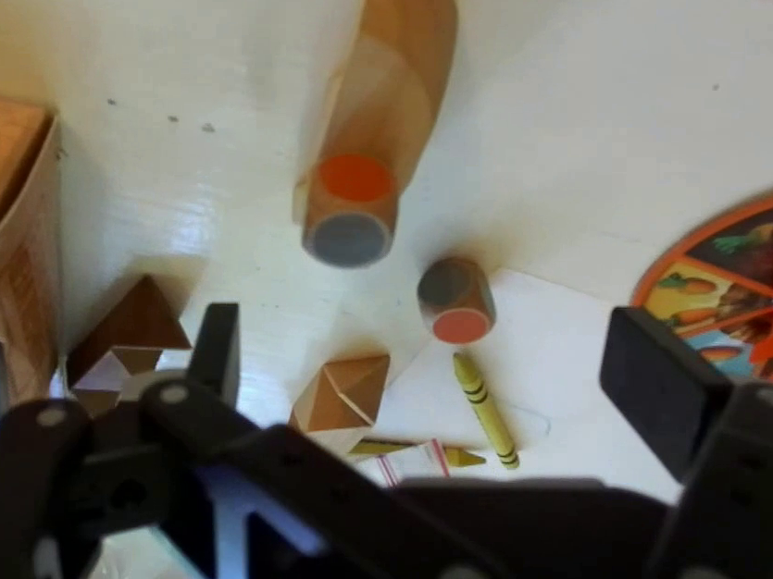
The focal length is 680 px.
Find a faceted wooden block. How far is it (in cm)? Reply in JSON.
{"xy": [341, 398], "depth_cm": 24.1}
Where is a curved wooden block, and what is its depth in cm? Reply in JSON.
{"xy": [392, 78], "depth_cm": 13.7}
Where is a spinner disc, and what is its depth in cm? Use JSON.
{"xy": [768, 277], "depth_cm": 19.7}
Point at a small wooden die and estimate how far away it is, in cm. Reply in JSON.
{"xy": [456, 299], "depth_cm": 19.7}
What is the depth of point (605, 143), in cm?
17.3
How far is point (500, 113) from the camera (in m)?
0.169
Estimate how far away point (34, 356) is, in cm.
19.6
